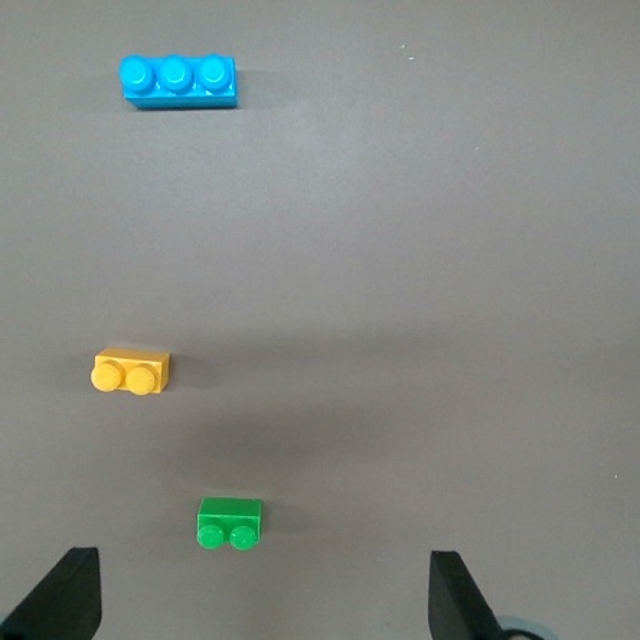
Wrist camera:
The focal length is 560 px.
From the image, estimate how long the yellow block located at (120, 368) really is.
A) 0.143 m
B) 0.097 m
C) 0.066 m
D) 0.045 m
C)
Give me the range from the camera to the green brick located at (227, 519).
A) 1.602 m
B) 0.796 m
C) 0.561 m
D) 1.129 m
C)
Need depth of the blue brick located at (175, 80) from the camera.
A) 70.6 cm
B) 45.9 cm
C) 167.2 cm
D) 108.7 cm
B)
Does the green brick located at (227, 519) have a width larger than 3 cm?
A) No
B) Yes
B)
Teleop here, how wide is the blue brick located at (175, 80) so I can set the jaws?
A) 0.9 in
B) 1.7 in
B)
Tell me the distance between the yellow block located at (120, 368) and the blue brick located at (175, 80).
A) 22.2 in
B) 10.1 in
B)
